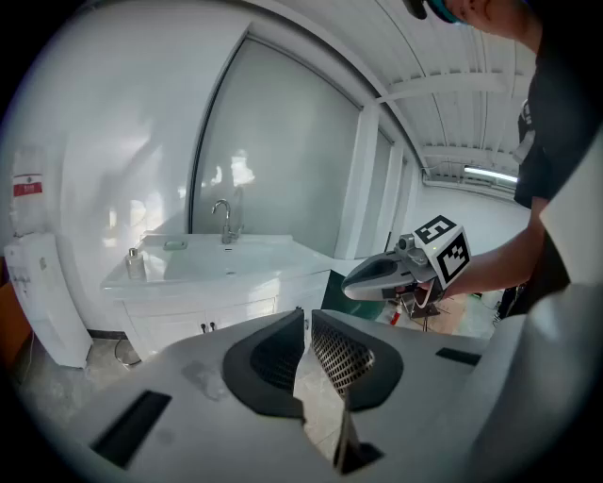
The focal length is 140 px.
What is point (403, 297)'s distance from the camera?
189mm

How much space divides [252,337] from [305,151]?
1.387 meters

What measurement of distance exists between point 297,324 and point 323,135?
62.40 inches

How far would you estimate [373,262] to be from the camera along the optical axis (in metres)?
0.227

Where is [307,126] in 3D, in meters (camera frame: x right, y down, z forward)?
(0.037, -1.041, 1.086)

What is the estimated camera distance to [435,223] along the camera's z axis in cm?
17.3

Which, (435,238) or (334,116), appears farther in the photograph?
(334,116)

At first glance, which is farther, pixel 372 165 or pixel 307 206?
pixel 372 165

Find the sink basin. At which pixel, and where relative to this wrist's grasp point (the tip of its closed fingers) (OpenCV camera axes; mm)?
(212, 259), offset (-447, 35, 506)

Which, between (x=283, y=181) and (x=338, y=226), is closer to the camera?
(x=283, y=181)

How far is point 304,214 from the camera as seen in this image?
133.7 centimetres

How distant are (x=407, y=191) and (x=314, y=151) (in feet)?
8.172

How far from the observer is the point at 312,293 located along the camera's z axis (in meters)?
0.751

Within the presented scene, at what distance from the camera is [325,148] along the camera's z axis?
1.266 metres

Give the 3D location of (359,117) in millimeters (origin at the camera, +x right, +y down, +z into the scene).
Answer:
(722, -1608, 1425)

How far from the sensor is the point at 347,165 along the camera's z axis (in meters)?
1.512

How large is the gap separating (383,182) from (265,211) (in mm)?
2059

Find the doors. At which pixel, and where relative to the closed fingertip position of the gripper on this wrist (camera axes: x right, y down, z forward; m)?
(188, 324), offset (-0.440, 0.261, 0.294)

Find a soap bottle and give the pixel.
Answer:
(135, 263)

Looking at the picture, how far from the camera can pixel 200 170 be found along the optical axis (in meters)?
0.751
